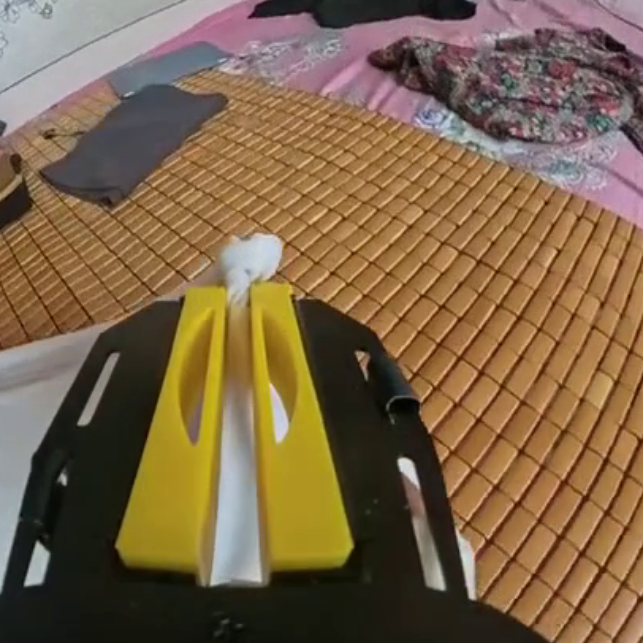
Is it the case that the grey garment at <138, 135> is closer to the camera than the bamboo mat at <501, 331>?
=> no
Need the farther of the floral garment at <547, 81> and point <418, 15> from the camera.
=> point <418, 15>
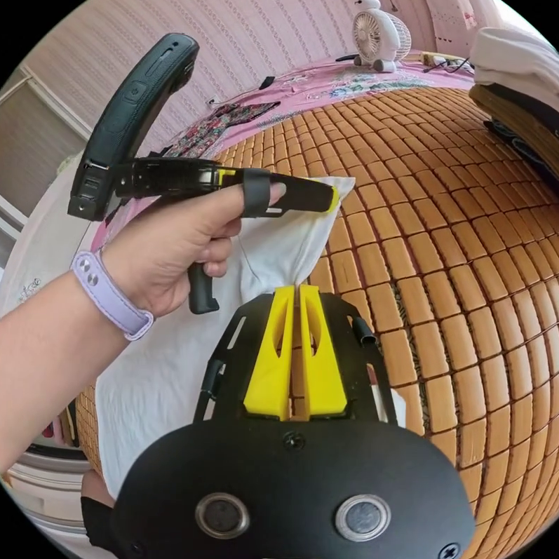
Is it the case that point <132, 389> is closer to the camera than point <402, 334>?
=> no
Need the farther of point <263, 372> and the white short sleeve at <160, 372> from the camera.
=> the white short sleeve at <160, 372>
